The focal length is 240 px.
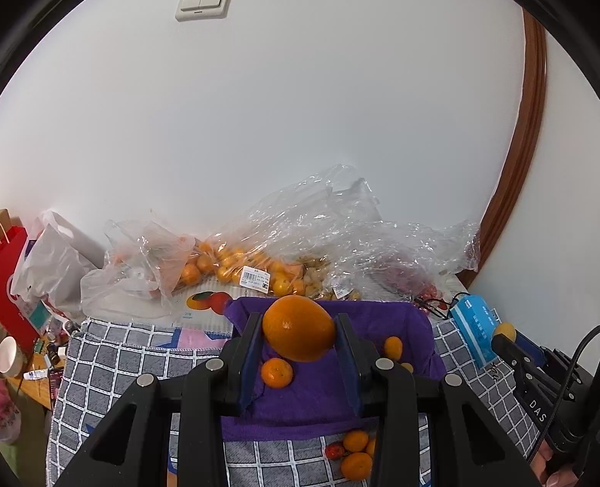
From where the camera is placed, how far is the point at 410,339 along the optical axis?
0.363m

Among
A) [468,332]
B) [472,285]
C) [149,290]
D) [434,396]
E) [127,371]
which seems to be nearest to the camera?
[434,396]

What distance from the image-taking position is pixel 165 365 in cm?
25.8

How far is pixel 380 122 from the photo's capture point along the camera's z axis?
0.380 metres

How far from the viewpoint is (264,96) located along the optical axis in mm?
331

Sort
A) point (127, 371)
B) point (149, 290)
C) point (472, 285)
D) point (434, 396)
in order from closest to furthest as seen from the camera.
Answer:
point (434, 396) < point (127, 371) < point (149, 290) < point (472, 285)

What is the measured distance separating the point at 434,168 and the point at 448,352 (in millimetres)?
388

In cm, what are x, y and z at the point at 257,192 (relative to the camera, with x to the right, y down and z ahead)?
(-7.9, -9.6, 42.8)

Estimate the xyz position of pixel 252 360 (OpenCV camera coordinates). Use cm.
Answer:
(-1.9, 4.6, 8.4)

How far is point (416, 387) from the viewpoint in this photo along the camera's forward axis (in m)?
0.063

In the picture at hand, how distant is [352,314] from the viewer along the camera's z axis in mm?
383

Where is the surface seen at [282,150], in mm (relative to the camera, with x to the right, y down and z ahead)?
(-31, -164, 392)

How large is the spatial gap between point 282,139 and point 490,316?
1.792 ft

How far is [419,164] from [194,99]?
0.450 m

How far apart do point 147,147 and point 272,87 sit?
9.50 inches

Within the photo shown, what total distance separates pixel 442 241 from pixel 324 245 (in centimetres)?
20.7

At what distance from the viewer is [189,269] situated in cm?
38.6

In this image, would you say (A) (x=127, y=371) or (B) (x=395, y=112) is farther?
(B) (x=395, y=112)

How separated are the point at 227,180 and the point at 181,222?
13.2 cm

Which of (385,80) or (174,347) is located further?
(385,80)

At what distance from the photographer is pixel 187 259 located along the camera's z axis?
371mm

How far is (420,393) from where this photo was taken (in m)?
0.060

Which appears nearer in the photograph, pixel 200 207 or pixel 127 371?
pixel 127 371
